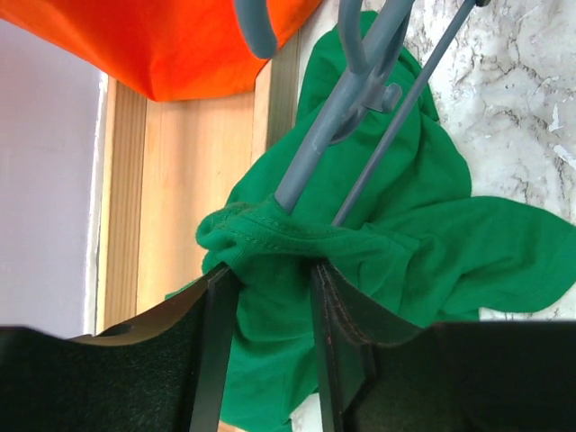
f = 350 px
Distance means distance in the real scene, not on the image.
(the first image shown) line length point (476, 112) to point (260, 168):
0.186 m
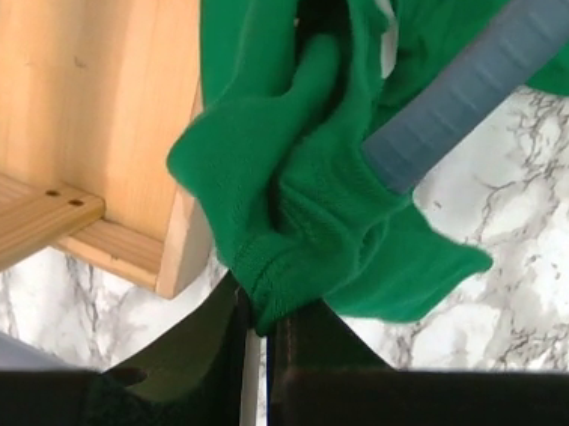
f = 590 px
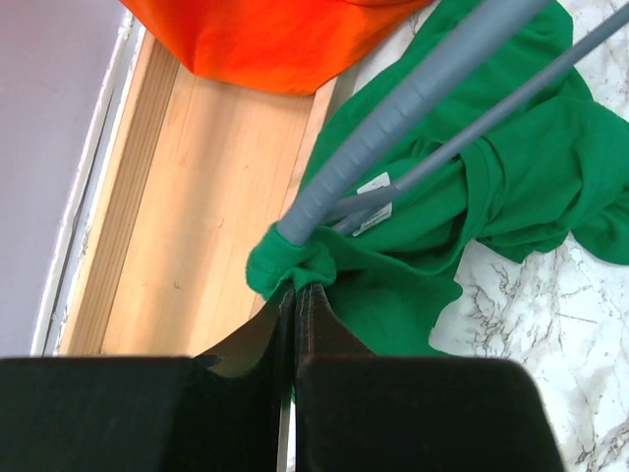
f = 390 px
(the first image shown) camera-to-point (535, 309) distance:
0.256 m
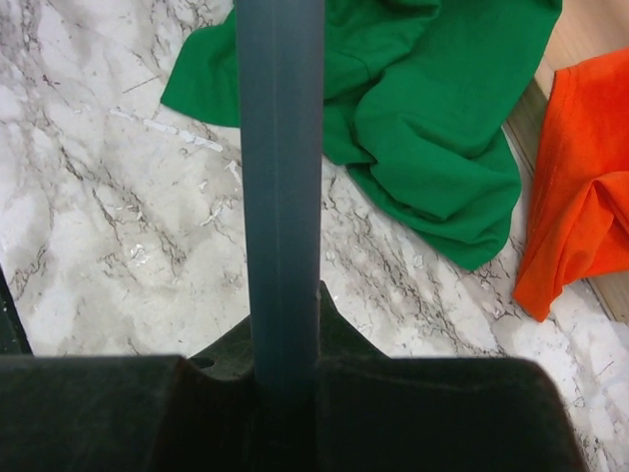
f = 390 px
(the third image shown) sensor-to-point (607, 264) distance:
0.329 m
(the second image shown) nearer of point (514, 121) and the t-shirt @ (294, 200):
the t-shirt @ (294, 200)
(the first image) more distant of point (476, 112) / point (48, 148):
point (48, 148)
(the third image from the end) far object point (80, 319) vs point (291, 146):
point (80, 319)
